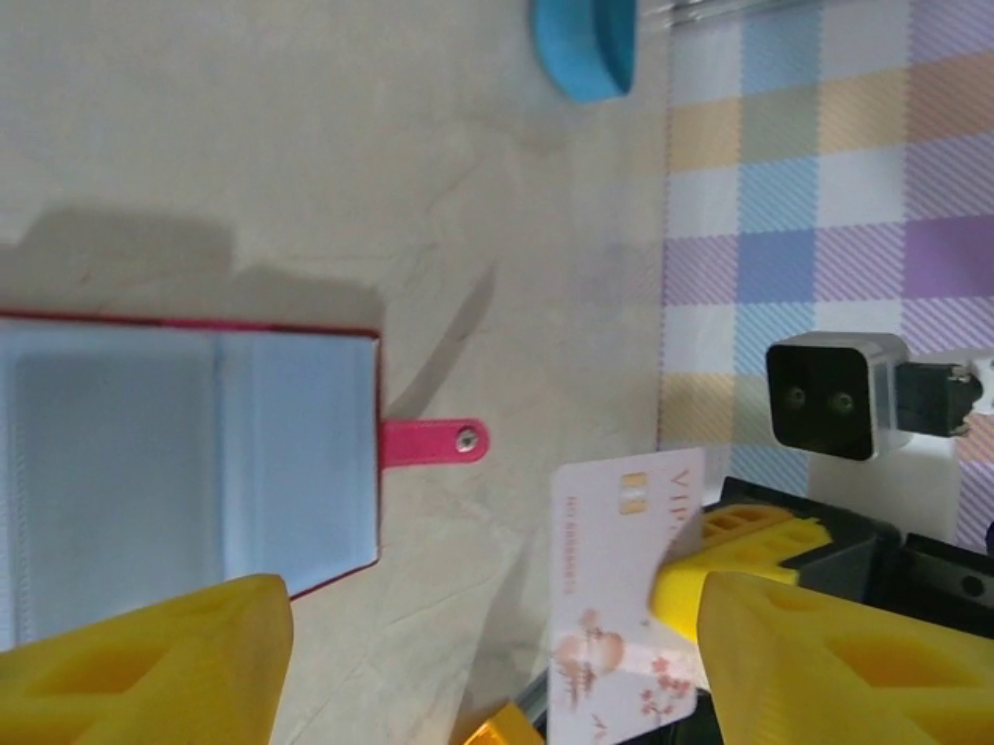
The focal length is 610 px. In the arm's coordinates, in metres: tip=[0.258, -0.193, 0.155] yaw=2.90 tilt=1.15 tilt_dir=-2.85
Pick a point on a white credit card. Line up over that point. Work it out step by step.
White credit card: pixel (618, 590)
Where the gripper would land: (50, 526)
Error right in the picture ≈ 0.087 m
Error up in the picture ≈ -0.024 m
Picture right, in the arm's axes = (cos(yaw), sin(yaw)) = (cos(2.90), sin(2.90)) = (-0.971, 0.239)
Picture up, in the arm's axes = (-sin(yaw), cos(yaw)) = (-0.239, -0.971)
Move = error right × picture right + error up × picture up = 0.087 × (-0.971, 0.239) + (-0.024) × (-0.239, -0.971) = (-0.079, 0.044) m
New position = tip + move = (0.258, -0.193) + (-0.079, 0.044) = (0.179, -0.149) m
Length of the move = √((-0.079)² + 0.044²) = 0.090 m
Already lined up (within 0.02 m)? 0.090 ≥ 0.02, so no
